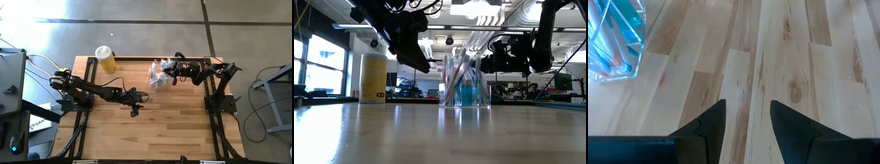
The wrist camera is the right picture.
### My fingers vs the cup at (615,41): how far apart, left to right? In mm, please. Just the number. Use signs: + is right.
-157

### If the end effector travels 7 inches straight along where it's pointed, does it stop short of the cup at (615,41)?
No.

